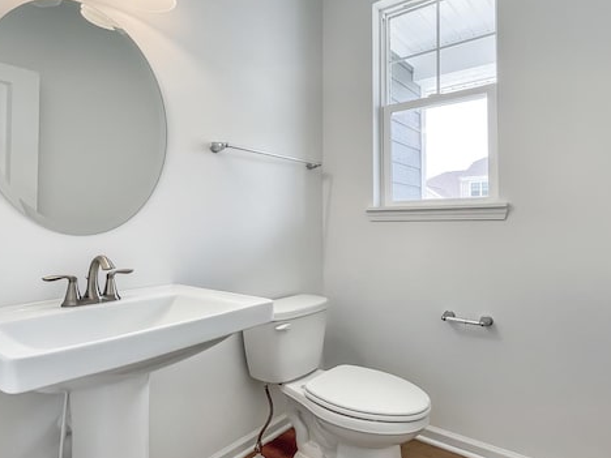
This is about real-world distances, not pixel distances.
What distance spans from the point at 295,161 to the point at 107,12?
102cm

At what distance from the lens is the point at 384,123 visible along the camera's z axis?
83.2 inches

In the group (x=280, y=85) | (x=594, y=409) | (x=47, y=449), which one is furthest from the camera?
(x=280, y=85)

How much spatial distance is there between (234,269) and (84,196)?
0.68m

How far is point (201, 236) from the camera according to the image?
1.66 meters

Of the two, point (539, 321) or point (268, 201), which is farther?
point (268, 201)

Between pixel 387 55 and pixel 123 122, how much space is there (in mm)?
1413

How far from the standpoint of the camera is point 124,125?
1429 mm

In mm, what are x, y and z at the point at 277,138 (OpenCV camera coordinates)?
(-137, -449, 1997)

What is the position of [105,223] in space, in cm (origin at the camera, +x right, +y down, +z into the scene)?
(-66, -2, 136)

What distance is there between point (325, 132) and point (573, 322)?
148 cm

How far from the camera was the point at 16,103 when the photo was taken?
1.18m

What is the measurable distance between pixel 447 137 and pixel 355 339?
1137 millimetres

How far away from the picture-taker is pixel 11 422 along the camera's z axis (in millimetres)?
1183

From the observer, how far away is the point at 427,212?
6.19 feet

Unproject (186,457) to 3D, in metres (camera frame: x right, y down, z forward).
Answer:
(-0.46, 0.89, 1.62)

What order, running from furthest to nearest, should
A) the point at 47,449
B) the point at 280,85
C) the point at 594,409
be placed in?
the point at 280,85
the point at 594,409
the point at 47,449

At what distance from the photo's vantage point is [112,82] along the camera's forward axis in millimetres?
1390

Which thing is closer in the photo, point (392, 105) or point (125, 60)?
point (125, 60)

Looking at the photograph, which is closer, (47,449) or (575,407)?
(47,449)

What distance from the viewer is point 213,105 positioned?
1687 mm

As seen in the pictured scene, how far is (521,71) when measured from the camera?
1.64 m

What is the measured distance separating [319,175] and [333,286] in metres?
0.62
